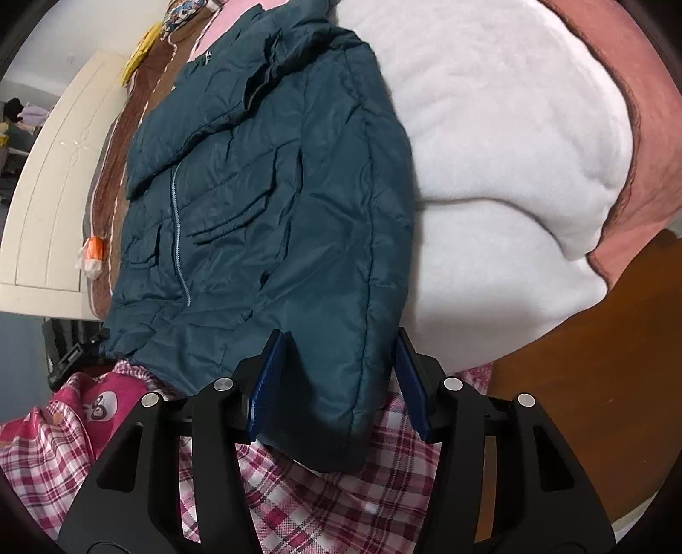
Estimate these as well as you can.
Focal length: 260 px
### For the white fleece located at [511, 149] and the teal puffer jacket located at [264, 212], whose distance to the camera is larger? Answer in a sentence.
The farther one is the teal puffer jacket.

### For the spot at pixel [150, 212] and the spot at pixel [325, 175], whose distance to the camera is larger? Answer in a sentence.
The farther one is the spot at pixel [150, 212].

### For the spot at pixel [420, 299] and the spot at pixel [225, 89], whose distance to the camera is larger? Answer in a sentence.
The farther one is the spot at pixel [225, 89].

